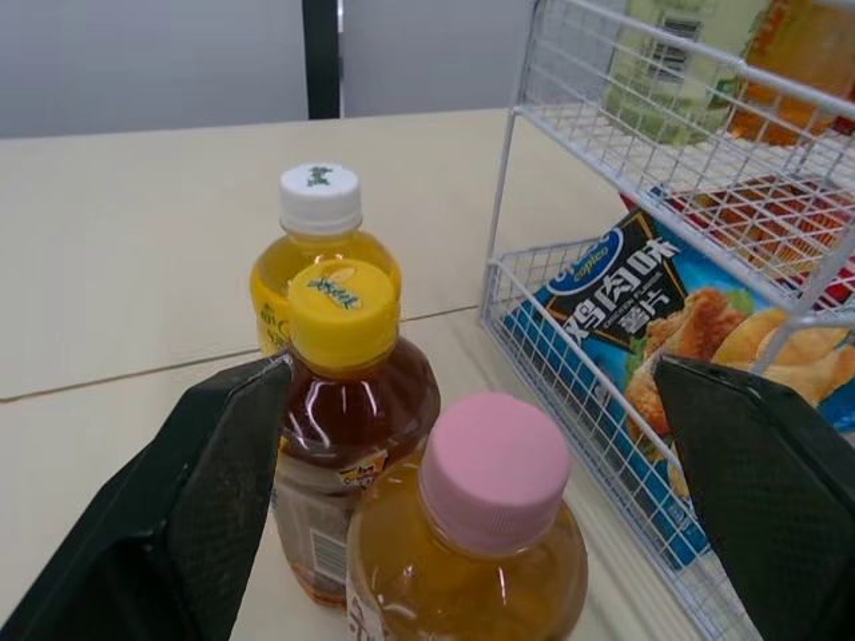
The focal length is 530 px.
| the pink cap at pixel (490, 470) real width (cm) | 2.7 |
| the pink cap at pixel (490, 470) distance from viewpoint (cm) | 9.8 |
